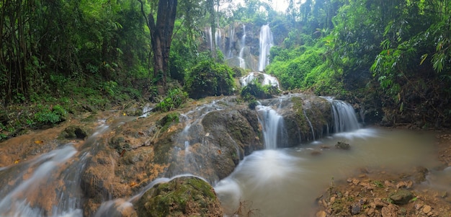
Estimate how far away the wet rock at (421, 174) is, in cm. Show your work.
Edges: (420, 166), (420, 182)
Physical size ≈ 30.5 cm
Size in pixels = 182 - 166 = 16 px
Focal length ≈ 210 px
Distance from the camera = focal length * physical size / size in pixels = 210 * 30.5 / 16 = 400.3 cm
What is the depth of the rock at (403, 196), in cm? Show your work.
Edges: (389, 196), (413, 196)
Physical size ≈ 34.8 cm
Size in pixels = 413 - 389 = 24 px
Distance from the camera = focal length * physical size / size in pixels = 210 * 34.8 / 24 = 304.5 cm
